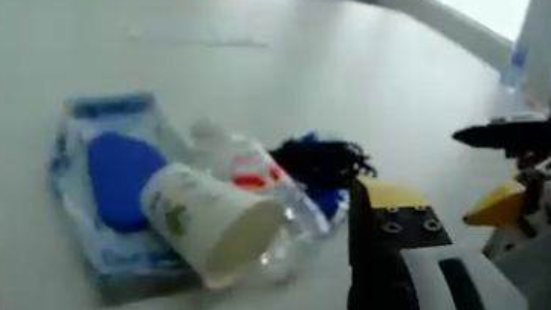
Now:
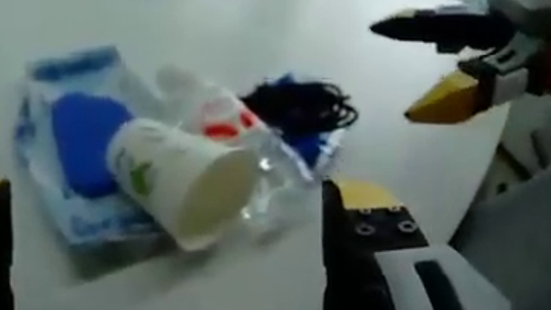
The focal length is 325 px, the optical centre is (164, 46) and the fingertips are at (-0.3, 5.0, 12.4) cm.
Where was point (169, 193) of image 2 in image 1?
[201, 235]
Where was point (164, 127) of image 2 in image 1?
[195, 173]
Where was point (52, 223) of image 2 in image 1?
[83, 254]
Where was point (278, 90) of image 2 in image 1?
[303, 147]
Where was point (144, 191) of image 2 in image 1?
[177, 232]
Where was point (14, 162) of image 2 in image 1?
[48, 193]
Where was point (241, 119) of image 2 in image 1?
[270, 173]
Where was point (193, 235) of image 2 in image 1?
[218, 275]
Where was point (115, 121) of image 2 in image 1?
[151, 165]
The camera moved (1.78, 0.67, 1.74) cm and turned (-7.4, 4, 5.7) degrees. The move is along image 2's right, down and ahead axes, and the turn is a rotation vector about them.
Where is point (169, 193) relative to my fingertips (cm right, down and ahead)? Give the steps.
In image 1: (201, 235)
Lens distortion: too large to triangulate
Depth by eye: about 16.2 cm
Right of the camera: about 0.3 cm
Down from the camera: about 7.9 cm
Offset = (right, down, depth) - fingertips = (0.3, 7.9, 16.2) - (-0.3, 5.0, 12.4) = (0.6, 2.9, 3.8) cm
Between the fingers? no
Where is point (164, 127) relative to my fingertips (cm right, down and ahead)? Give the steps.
In image 1: (195, 173)
Lens distortion: too large to triangulate
Depth by eye: about 20.6 cm
Right of the camera = (x - centre x) * depth / focal length = (164 - 164) * 20.6 / 325 = 0.0 cm
Down from the camera = (y - centre y) * depth / focal length = (127 - 46) * 20.6 / 325 = 5.1 cm
Offset = (right, down, depth) - fingertips = (0.0, 5.1, 20.6) - (-0.3, 5.0, 12.4) = (0.3, 0.1, 8.2) cm
Between the fingers? no
